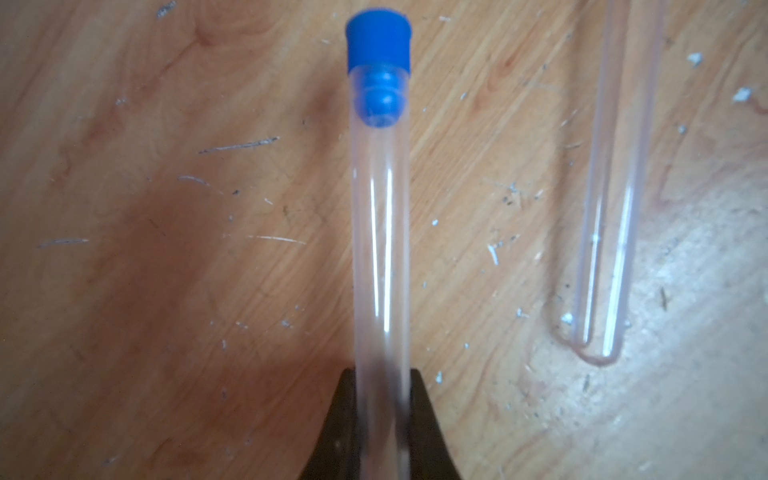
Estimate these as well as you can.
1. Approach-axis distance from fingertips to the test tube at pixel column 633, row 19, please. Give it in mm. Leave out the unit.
50
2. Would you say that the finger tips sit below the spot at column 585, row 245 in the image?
yes
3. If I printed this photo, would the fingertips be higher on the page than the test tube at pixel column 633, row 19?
no
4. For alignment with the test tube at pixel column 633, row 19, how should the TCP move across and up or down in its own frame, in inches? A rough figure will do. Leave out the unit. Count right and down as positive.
+3, -4
